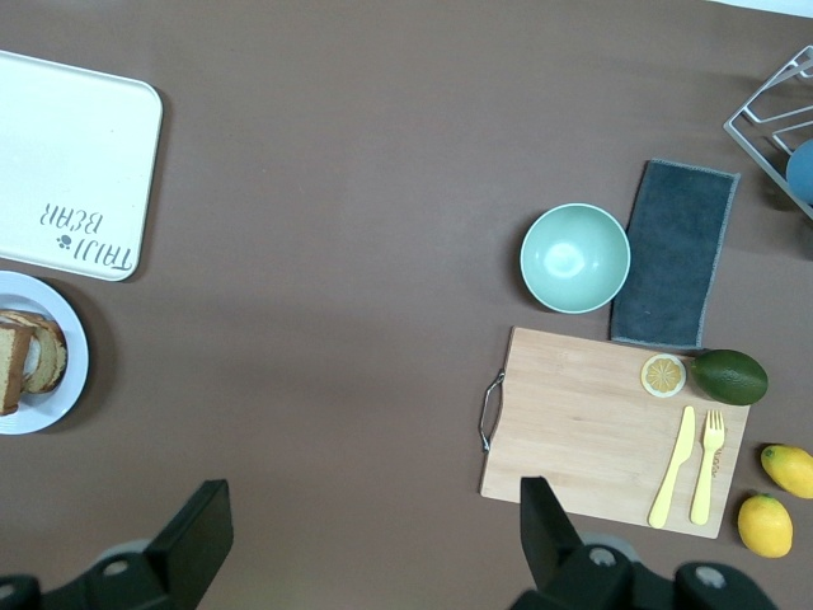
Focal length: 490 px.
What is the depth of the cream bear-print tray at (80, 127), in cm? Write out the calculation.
True span: about 26.6 cm
Edge pixels: (52, 267), (83, 69)
Span in the image = sqrt((83 - 52)^2 + (267 - 69)^2) = 200 px
Depth = focal length * true span / span in the image = 490 * 26.6 / 200 = 65.2 cm
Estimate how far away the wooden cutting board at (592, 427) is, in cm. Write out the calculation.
True span: about 32.0 cm
Edge pixels: (500, 411), (737, 454)
Span in the image = sqrt((737 - 500)^2 + (454 - 411)^2) = 241 px
Depth = focal length * true span / span in the image = 490 * 32.0 / 241 = 65.1 cm
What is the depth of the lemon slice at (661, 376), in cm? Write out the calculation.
True span: about 5.7 cm
Edge pixels: (647, 391), (679, 359)
Span in the image = sqrt((679 - 647)^2 + (391 - 359)^2) = 45 px
Depth = focal length * true span / span in the image = 490 * 5.7 / 45 = 62.1 cm
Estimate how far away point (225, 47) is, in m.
0.63
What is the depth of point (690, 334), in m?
0.64
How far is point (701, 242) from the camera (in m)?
0.63
